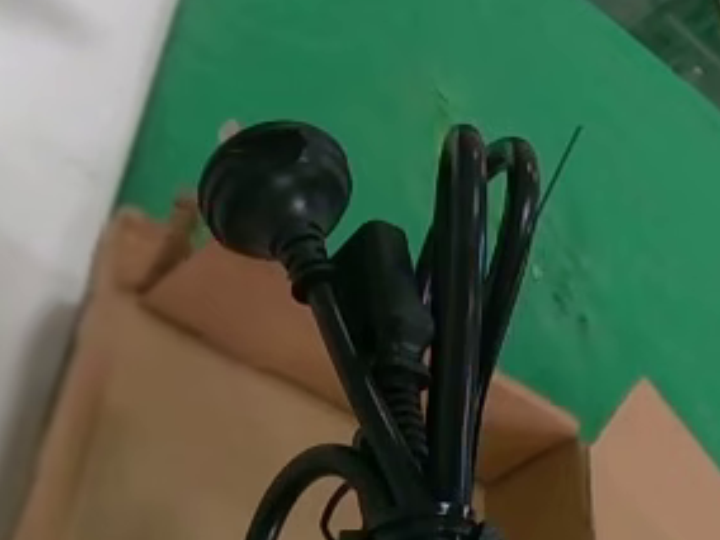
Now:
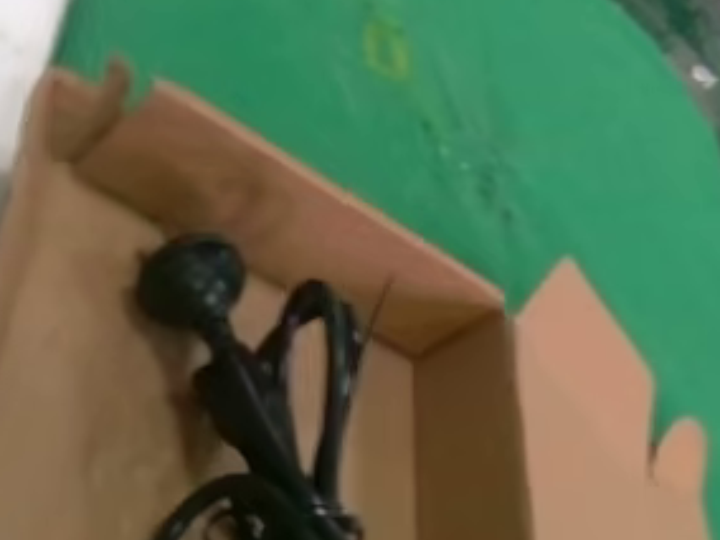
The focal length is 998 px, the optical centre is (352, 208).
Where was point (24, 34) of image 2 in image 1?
[96, 156]
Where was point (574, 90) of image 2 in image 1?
[650, 181]
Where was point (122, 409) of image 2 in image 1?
out of view
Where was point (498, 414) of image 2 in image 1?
out of view
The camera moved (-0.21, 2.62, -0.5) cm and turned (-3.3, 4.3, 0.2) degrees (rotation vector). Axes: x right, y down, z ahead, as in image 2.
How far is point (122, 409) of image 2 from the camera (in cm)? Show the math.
Match in image 1: out of view, so can't triangulate
Estimated depth ≈ 31.7 cm
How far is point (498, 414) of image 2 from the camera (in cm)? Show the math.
Match in image 1: out of view, so can't triangulate
Estimated depth ≈ 38.7 cm
